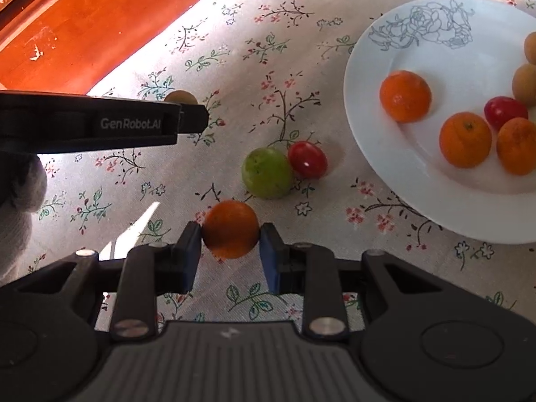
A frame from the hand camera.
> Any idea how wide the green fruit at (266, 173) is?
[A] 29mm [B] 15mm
[A] 29mm
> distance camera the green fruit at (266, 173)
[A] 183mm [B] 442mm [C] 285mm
[A] 183mm
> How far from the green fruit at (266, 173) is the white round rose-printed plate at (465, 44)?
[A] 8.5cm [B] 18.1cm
[B] 18.1cm
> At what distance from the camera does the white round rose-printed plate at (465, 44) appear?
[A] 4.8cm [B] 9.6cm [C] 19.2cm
[C] 19.2cm
